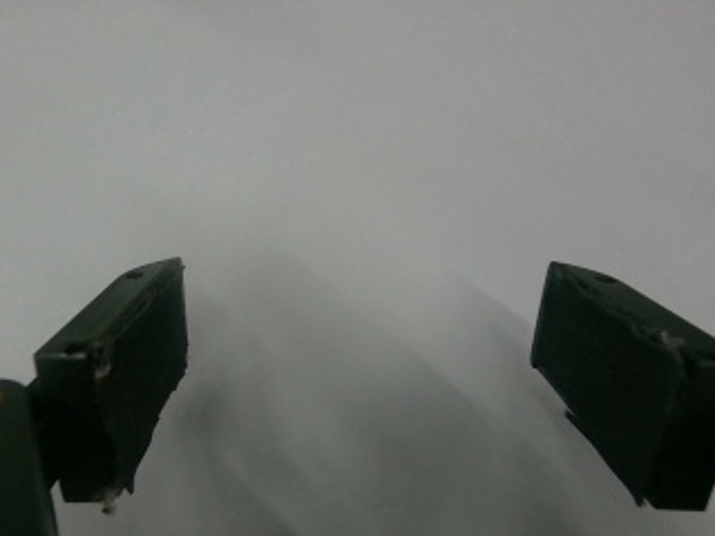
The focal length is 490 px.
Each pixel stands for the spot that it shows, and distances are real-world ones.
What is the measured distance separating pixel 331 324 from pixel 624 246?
0.345ft

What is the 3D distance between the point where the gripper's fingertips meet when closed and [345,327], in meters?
0.023

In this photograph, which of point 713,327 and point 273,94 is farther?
point 273,94

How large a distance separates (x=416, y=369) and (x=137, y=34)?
16.9 centimetres

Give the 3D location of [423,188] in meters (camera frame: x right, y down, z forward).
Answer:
(0.022, -0.027, 0.168)

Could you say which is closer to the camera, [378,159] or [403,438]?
[403,438]

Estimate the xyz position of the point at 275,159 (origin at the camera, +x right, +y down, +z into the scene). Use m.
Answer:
(-0.028, -0.037, 0.163)

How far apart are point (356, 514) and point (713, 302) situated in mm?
133

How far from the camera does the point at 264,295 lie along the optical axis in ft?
0.439

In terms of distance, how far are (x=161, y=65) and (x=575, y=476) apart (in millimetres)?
190

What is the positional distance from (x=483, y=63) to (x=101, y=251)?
0.176m

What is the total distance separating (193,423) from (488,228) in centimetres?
10.8

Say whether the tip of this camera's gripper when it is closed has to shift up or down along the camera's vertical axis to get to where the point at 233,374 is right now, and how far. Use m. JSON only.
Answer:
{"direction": "down", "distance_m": 0.020}

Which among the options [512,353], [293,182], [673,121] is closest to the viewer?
[512,353]

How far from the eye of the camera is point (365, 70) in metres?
0.200

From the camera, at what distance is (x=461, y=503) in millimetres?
114

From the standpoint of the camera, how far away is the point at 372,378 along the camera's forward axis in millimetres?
127

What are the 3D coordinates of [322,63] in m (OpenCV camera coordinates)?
(-0.015, -0.084, 0.198)

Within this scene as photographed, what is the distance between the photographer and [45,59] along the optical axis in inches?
6.68

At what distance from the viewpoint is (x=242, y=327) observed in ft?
0.417

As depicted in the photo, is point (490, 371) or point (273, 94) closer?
point (490, 371)

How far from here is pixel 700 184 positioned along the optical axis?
196mm

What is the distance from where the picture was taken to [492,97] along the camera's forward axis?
0.205 meters

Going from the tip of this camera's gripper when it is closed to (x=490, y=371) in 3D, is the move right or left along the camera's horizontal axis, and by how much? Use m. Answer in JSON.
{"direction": "right", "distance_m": 0.037}

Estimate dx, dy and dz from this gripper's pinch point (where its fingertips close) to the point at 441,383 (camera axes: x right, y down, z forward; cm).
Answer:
(2.3, 2.4, 1.7)

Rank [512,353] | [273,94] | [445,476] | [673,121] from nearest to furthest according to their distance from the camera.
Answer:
[445,476], [512,353], [273,94], [673,121]

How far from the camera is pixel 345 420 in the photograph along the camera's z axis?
0.391 feet
